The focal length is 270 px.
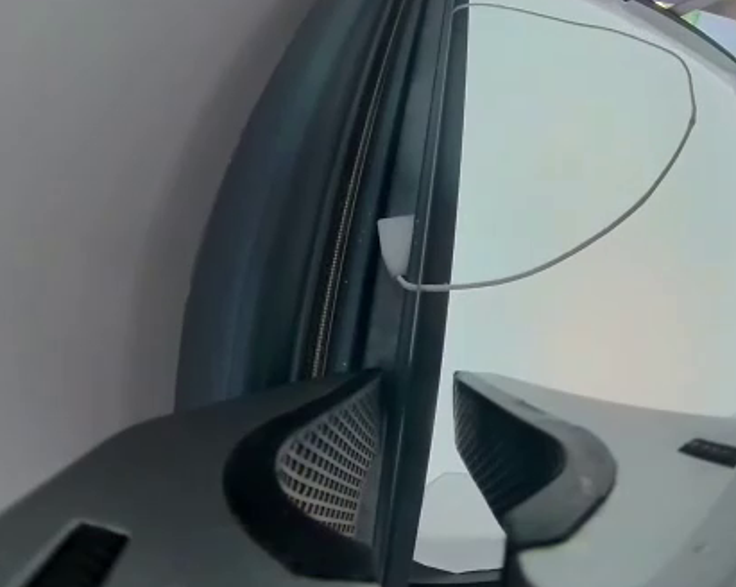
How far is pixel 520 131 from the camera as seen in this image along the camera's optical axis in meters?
0.212

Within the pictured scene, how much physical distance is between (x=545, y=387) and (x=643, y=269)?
160mm

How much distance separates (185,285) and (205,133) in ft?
0.366

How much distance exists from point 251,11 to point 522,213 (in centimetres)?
30.6

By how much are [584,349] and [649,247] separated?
13.6 cm

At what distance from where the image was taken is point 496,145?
21.5 cm

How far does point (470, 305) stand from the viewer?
0.209 meters

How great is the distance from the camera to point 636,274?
0.610 feet

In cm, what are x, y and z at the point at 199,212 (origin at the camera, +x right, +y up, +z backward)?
(-12.7, 5.5, -18.5)

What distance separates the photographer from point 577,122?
202mm

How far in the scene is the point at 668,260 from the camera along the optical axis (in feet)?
0.589

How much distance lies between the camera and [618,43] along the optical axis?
19.0 cm

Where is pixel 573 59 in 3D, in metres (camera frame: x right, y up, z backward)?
(0.263, 0.301, -0.204)

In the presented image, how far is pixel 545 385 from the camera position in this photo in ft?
0.638

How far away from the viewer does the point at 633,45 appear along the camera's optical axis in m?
0.184

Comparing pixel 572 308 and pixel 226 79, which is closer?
pixel 226 79

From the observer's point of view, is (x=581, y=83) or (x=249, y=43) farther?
(x=581, y=83)

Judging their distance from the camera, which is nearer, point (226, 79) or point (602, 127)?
point (226, 79)

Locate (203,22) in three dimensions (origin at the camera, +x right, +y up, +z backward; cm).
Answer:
(-13.6, 18.8, -12.8)

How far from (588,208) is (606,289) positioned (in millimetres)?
81

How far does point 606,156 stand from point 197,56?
393 mm
